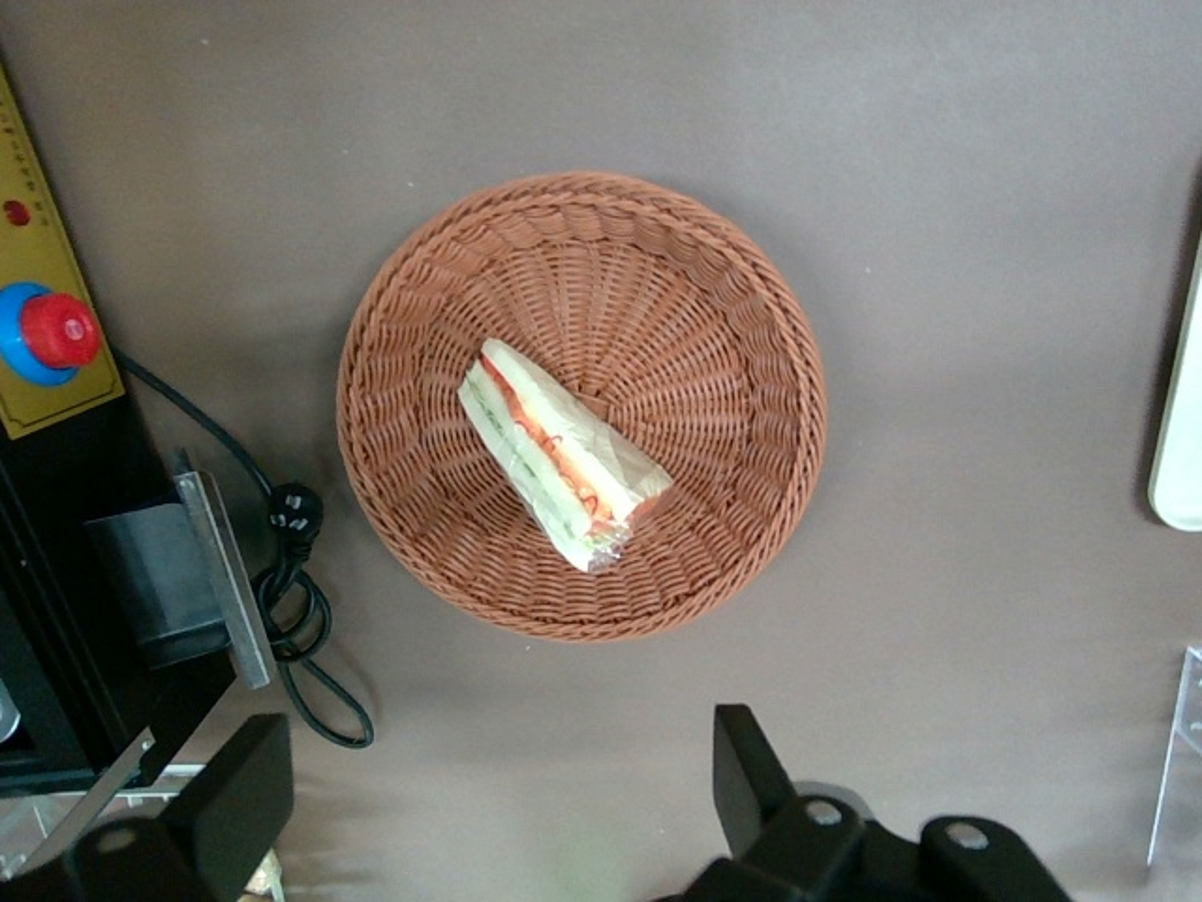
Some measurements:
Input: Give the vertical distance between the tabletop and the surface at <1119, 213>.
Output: About 0.000 m.
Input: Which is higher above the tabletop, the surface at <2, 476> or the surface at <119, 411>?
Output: The surface at <2, 476>.
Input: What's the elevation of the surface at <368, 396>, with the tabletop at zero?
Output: About 0.040 m.
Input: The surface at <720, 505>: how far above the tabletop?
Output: About 0.021 m.
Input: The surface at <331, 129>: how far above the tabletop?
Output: About 0.000 m.
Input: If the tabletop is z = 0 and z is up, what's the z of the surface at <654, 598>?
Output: About 0.045 m.
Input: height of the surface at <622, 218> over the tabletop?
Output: About 0.040 m.
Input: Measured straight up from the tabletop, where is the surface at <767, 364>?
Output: About 0.031 m.
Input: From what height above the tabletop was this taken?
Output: About 0.471 m.
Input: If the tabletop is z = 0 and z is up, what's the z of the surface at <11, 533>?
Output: About 0.139 m.
